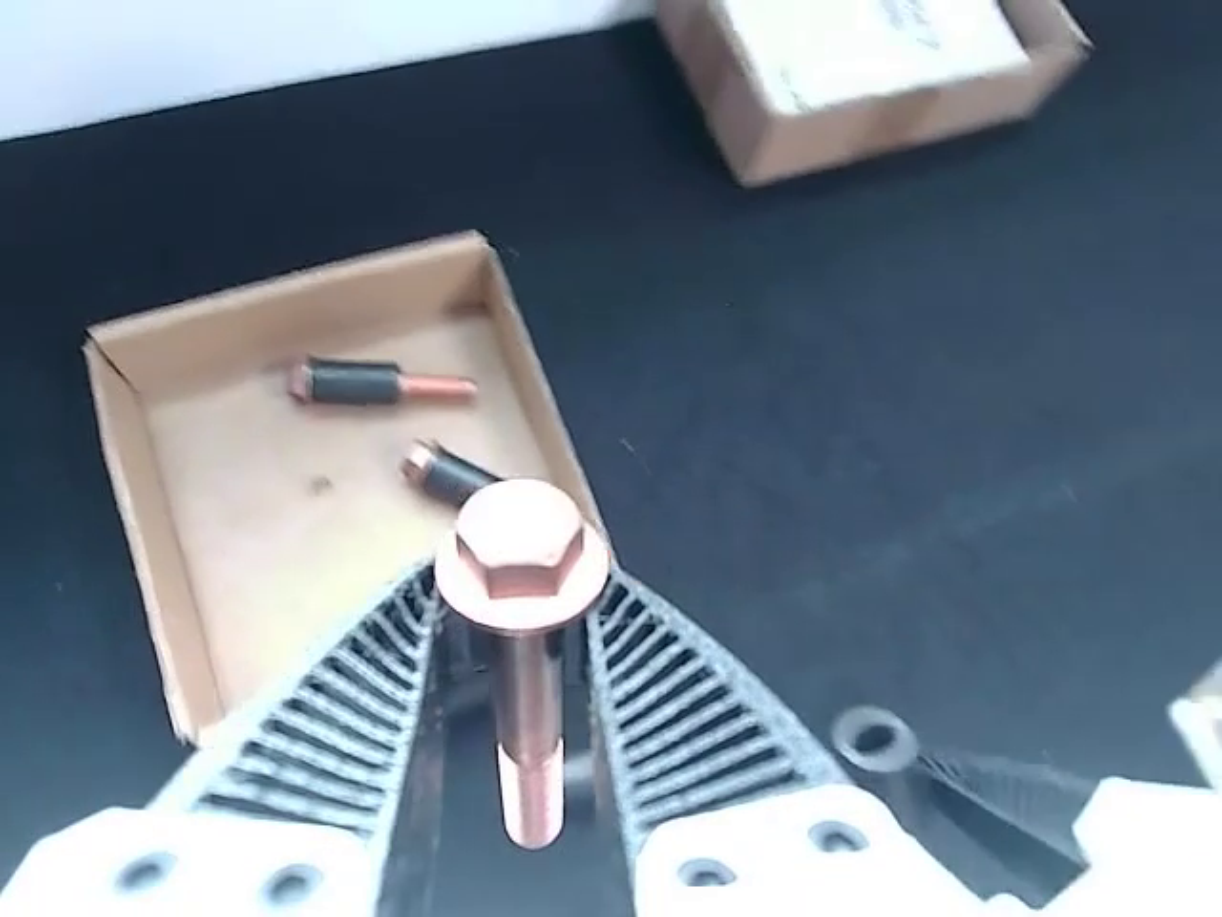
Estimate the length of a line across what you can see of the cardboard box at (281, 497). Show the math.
Real size ≈ 16.8 cm
Opposite edges: (128, 538), (561, 423)
Apparent size = √((561 - 128)² + (538 - 423)²) = 448 px
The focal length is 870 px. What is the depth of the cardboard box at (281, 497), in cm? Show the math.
Distance from the camera = focal length × real size / apparent size = 870 × 16.8 / 448 = 32.6 cm
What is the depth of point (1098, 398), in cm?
43.8
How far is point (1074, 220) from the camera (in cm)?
48.0
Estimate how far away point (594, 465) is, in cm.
38.0
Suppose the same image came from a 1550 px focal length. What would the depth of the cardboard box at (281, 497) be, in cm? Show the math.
Distance from the camera = focal length × real size / apparent size = 1550 × 16.8 / 448 = 58.1 cm
